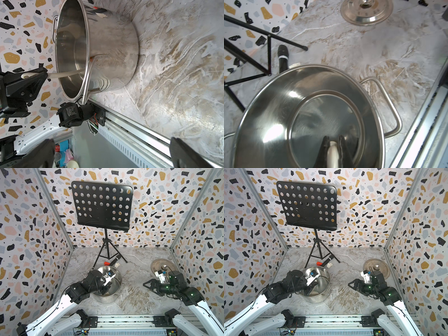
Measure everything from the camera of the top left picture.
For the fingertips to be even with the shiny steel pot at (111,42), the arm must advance 22.3 cm.
